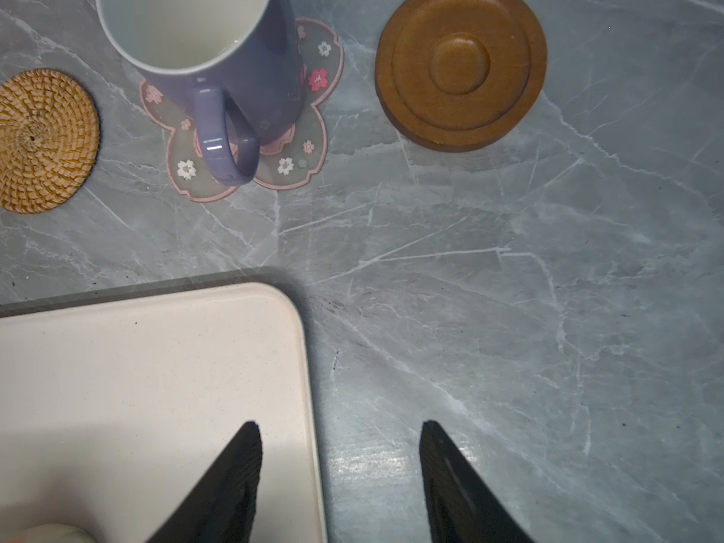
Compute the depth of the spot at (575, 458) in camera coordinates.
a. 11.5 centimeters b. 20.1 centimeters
b. 20.1 centimeters
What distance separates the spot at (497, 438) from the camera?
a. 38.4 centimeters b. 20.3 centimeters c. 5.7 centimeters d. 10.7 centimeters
b. 20.3 centimeters
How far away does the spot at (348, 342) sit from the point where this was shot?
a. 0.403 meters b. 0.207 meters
b. 0.207 meters
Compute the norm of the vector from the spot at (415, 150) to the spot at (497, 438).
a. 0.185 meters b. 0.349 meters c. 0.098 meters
a. 0.185 meters
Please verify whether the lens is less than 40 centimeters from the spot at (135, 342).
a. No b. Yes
b. Yes
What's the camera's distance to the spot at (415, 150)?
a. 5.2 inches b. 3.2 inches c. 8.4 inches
c. 8.4 inches
